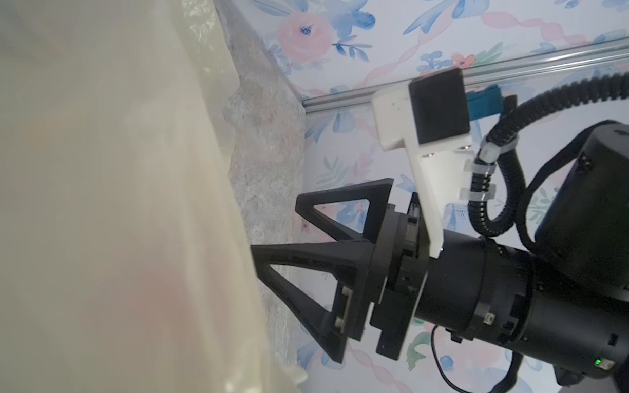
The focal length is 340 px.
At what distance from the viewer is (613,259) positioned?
16.9cm

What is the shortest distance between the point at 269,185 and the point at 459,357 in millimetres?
529

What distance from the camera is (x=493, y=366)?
2.371 feet

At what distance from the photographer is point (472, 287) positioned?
202 mm

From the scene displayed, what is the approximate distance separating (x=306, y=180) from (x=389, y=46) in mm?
371

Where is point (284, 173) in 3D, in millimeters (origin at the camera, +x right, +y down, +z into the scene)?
(-73, -46, 787)

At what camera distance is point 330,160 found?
0.954 metres

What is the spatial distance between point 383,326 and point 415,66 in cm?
76.6

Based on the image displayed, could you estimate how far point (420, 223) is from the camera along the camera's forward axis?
0.689ft

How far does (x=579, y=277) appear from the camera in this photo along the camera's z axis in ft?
0.590

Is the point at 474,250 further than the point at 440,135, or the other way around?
the point at 474,250

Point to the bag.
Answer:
(40, 166)

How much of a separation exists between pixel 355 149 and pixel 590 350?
0.773 metres

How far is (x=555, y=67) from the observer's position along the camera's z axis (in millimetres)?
809

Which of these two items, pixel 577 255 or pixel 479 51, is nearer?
pixel 577 255

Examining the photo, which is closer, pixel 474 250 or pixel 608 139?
pixel 608 139

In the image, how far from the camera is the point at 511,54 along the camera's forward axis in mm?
812

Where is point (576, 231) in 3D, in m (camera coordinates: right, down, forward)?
(0.125, 0.016, 0.176)
